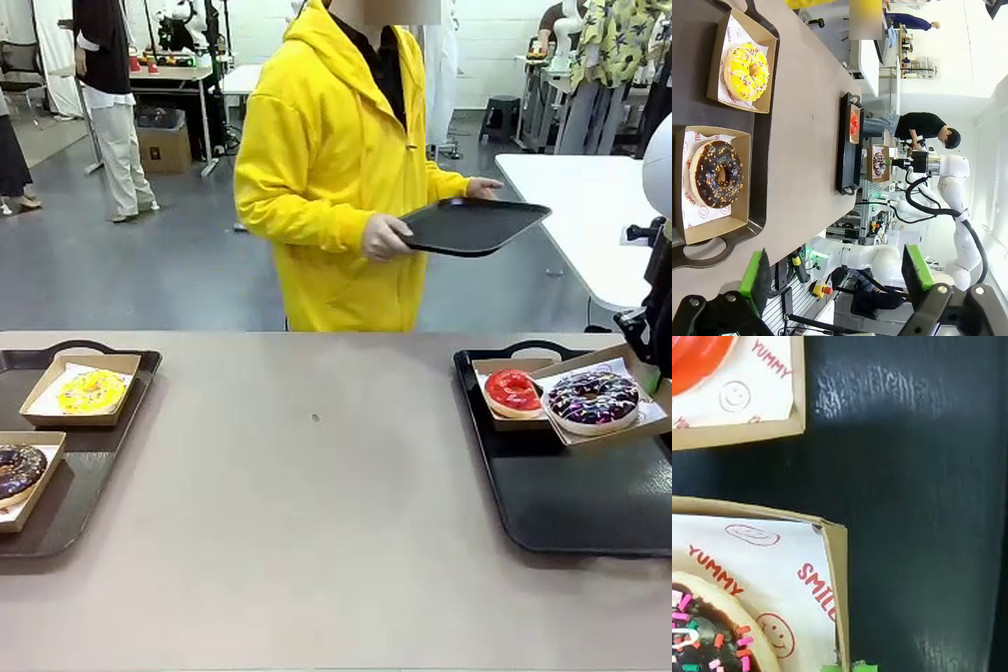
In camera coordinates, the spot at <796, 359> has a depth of 25.1 centimeters.
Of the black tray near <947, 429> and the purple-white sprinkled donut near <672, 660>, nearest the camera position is the purple-white sprinkled donut.
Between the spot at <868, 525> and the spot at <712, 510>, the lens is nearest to the spot at <712, 510>.
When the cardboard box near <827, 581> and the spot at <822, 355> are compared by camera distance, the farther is the spot at <822, 355>.
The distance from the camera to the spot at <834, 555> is 14.1 centimeters.
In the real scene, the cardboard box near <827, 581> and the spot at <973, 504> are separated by 16.4 centimeters, point to point.
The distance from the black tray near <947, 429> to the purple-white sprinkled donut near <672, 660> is 19.6 centimeters.
